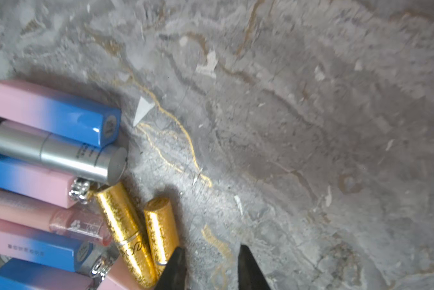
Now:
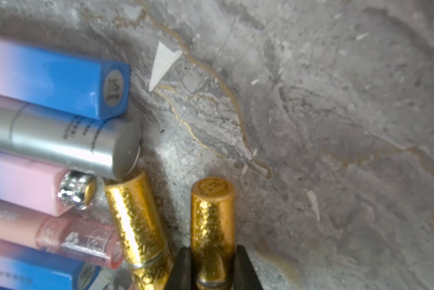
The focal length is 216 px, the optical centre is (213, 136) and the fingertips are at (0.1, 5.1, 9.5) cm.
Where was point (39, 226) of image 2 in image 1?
[52, 215]
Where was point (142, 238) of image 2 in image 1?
[122, 224]
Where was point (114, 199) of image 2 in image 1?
[100, 200]
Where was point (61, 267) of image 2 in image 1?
[66, 244]
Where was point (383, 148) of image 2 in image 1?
[277, 171]
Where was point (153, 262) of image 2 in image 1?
[132, 240]
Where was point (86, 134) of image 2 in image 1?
[91, 155]
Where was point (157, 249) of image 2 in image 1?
[134, 231]
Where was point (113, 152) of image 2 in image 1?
[108, 167]
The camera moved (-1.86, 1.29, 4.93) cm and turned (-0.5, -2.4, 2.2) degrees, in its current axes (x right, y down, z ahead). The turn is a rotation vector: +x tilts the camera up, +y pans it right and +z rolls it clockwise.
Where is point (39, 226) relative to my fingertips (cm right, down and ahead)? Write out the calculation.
Same point in image 1: (52, 215)
Lens distortion: small
With the camera's turn undone = (52, 215) rotated by (0.5, 2.4, -2.2) degrees = (69, 216)
Disparity in x = 69 - 39 = 30 px
Pixels from centre = 69 - 213 = -144 px
Depth = (focal length * move right - pixels from centre * move ahead) / disparity = (216 * (-1.86) - (-144) * 4.93) / 30 = (-401.76 - (-709.92)) / 30 = 308.16 / 30 = 10.3 cm
Right of the camera ~ -8.3 cm
Down from the camera ~ 4.0 cm
From the fingertips = (right, down, depth) - fingertips = (-8.3, 4.0, 10.3) - (0.1, 5.1, 9.5) = (-8.4, -1.1, 0.8) cm
Between the fingers? no
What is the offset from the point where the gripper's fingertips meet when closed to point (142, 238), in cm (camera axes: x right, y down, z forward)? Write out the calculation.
Same point in image 1: (122, 224)
Lens distortion: small, but non-square pixels can throw off triangulation
Estimated depth ~ 9.2 cm
Right of the camera ~ -3.0 cm
Down from the camera ~ 4.1 cm
From the fingertips = (right, down, depth) - fingertips = (-3.0, 4.1, 9.2) - (0.1, 5.1, 9.5) = (-3.1, -1.0, -0.3) cm
Between the fingers? maybe
